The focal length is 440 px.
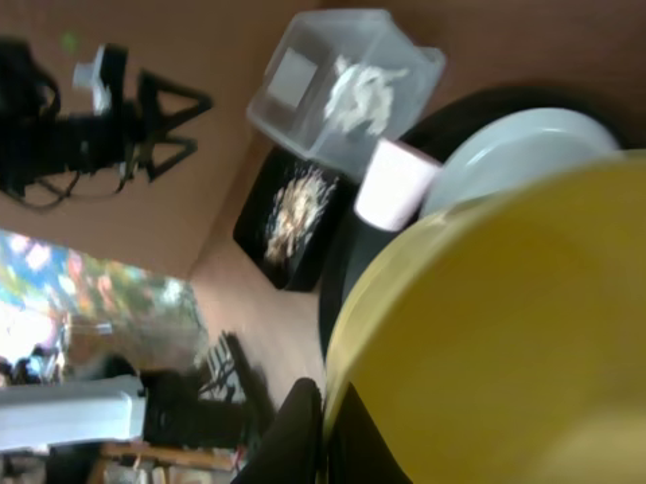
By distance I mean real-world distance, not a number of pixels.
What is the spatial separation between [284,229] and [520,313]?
23.67 inches

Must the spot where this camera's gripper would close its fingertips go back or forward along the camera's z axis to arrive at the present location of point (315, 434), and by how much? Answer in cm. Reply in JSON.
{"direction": "back", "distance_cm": 2.3}

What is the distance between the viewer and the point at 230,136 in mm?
974

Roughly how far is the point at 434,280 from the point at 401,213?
346mm

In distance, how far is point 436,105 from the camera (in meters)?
0.527

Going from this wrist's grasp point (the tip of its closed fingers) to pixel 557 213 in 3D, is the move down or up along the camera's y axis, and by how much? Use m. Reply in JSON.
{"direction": "up", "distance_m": 0.042}

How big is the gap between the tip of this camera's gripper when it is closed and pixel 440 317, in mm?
47

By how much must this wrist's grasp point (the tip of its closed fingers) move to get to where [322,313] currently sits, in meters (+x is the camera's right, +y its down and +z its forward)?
(0.000, 0.054, 0.441)

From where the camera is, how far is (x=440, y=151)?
487mm

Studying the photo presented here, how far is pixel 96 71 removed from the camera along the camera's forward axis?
0.463 metres

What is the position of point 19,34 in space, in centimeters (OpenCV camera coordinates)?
(-52.5, -36.0, 74.7)

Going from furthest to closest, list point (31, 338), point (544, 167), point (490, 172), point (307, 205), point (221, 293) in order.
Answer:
point (31, 338), point (221, 293), point (307, 205), point (490, 172), point (544, 167)

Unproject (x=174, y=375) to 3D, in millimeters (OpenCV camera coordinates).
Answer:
(-186, 168, 546)

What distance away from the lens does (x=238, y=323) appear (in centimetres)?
76.2

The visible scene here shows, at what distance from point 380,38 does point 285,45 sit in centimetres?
31.8

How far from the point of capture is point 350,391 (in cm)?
8.4

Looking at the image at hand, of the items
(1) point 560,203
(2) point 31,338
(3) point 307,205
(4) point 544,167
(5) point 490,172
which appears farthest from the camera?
(2) point 31,338

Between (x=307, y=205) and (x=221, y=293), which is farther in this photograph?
(x=221, y=293)

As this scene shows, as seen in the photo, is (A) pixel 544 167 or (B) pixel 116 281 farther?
(B) pixel 116 281

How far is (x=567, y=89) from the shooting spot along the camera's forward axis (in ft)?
1.266

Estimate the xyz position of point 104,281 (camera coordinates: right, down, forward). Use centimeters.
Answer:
(-135.2, 24.6, 269.4)

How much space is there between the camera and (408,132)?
1.690ft

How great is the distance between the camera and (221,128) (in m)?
0.959

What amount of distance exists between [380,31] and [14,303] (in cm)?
278.1

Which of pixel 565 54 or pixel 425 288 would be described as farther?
pixel 565 54

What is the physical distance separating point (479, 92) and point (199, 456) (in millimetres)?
557
